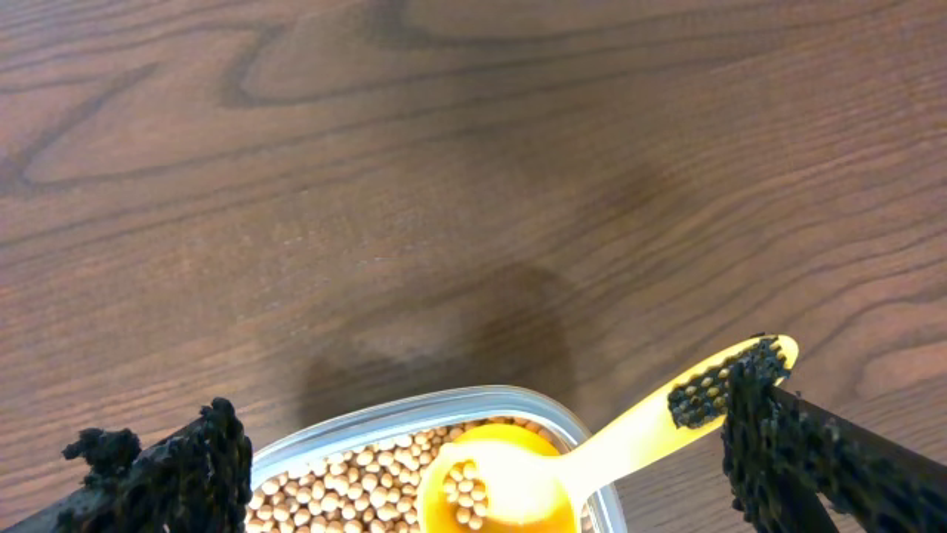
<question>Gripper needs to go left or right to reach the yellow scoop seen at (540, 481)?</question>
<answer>right</answer>
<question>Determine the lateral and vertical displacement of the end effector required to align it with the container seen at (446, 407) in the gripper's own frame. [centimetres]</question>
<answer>left: 0.9; down: 5.5</answer>
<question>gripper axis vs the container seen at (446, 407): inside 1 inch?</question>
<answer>no</answer>
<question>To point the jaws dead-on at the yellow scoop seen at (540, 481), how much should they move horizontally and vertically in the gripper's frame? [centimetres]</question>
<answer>right: 2.7; down: 7.7</answer>
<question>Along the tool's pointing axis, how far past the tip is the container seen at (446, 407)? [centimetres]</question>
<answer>7.3</answer>
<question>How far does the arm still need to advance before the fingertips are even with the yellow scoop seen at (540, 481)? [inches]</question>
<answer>2.3</answer>
